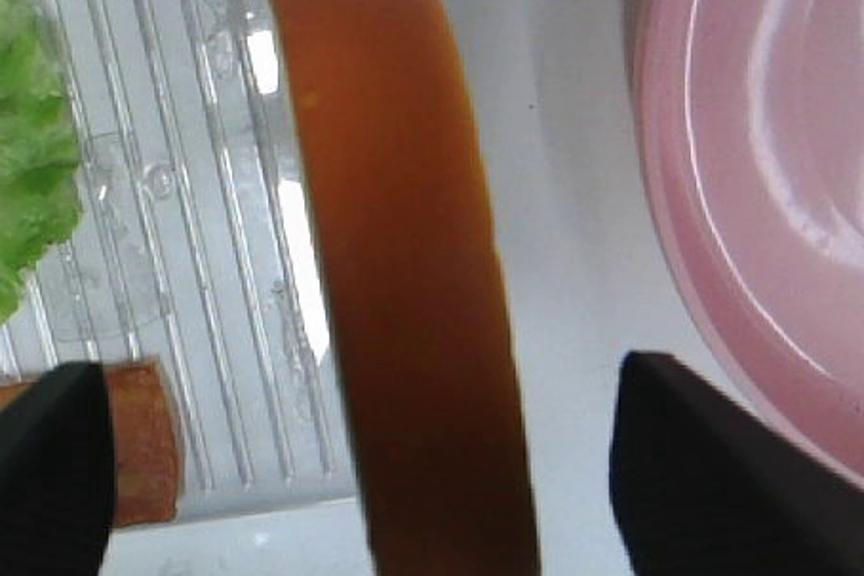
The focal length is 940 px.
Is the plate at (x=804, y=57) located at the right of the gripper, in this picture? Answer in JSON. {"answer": true}
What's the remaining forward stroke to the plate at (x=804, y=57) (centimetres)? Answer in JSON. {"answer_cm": 10.6}
